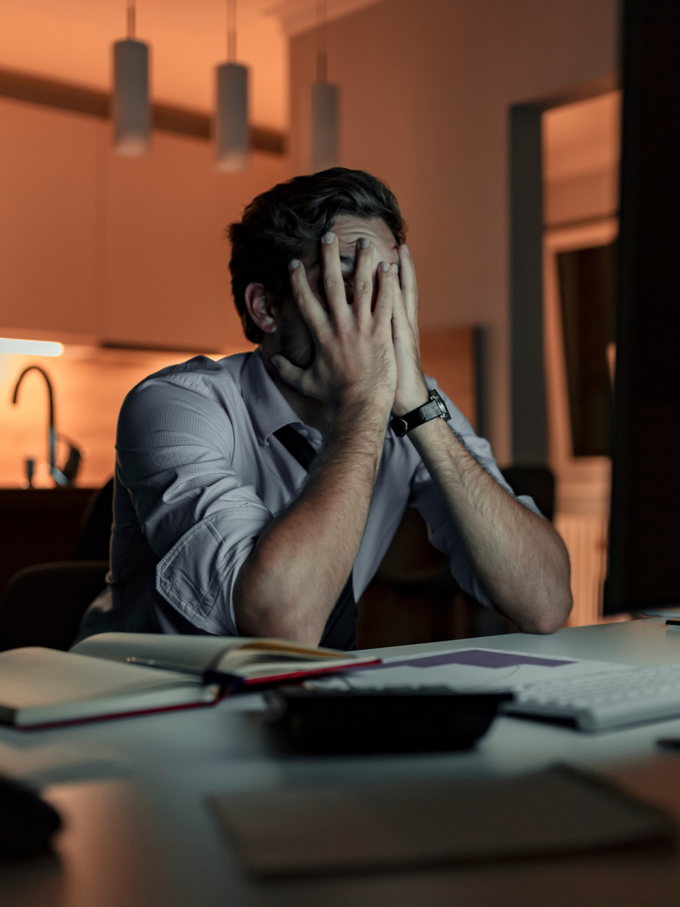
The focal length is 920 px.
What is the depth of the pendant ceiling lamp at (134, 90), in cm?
302.7
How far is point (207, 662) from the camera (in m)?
0.644
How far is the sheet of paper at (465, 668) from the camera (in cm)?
71.1
